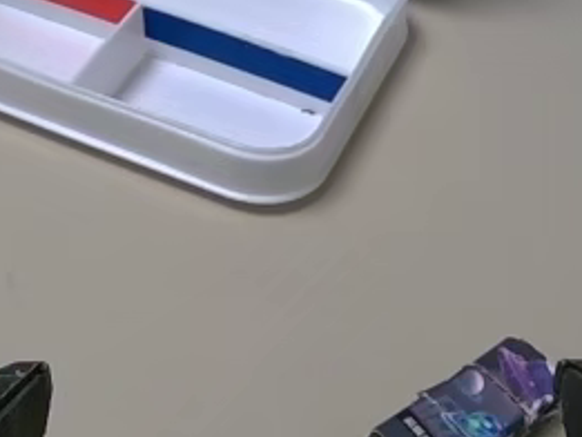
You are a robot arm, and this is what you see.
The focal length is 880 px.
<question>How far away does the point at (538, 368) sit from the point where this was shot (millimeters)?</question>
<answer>176</answer>
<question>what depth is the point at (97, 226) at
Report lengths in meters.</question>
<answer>0.204</answer>
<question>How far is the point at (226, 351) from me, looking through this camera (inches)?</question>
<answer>7.2</answer>
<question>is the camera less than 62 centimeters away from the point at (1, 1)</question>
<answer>yes</answer>
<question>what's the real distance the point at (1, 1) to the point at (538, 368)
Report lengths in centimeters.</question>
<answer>17.6</answer>
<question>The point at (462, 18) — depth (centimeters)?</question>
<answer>25.5</answer>
